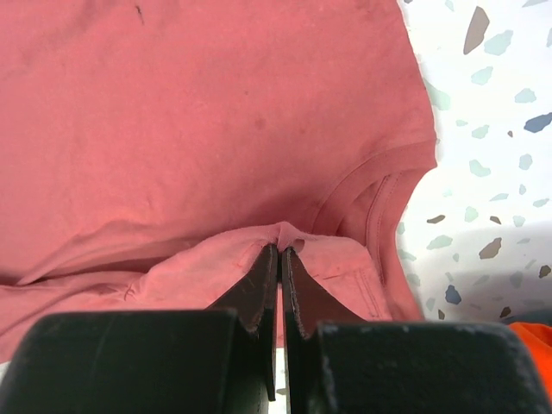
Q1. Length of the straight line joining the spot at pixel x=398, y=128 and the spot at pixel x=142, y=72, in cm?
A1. 19.9 cm

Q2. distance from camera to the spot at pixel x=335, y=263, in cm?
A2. 22.5 cm

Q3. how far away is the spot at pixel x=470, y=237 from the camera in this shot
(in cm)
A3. 27.7 cm

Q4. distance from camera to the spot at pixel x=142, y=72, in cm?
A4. 26.0 cm

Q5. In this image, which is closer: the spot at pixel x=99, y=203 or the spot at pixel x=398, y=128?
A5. the spot at pixel x=398, y=128

